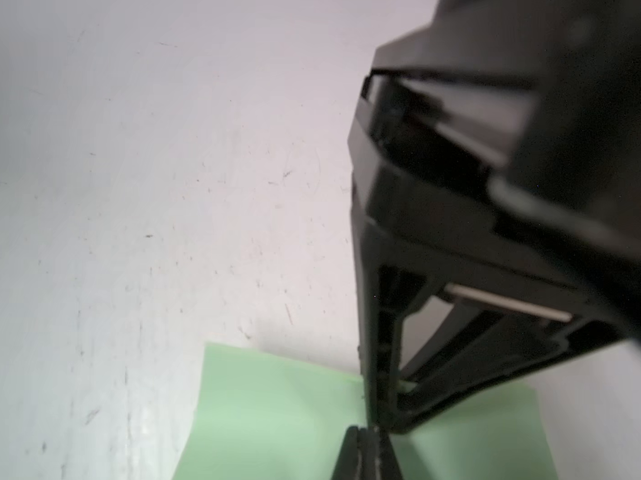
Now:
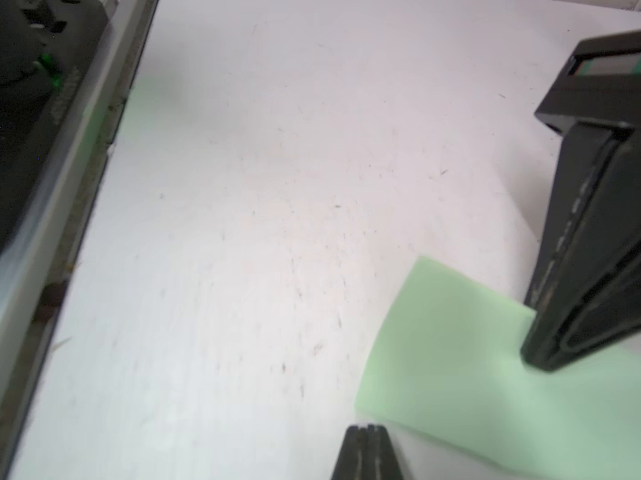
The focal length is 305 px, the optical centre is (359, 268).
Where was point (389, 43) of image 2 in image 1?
[244, 31]
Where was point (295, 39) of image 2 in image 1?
[129, 42]
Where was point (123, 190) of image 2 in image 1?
out of view
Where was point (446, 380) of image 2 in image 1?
[242, 422]
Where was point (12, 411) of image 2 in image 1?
out of view
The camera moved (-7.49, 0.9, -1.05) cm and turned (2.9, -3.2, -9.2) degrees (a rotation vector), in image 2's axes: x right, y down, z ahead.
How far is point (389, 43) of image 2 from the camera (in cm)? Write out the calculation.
In image 1: (244, 31)
Lens distortion: small, but non-square pixels can throw off triangulation
Depth by eye ≈ 26.5 cm
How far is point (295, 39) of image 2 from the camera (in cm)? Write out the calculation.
In image 1: (129, 42)
Lens distortion: small, but non-square pixels can throw off triangulation
Depth by eye ≈ 24.4 cm
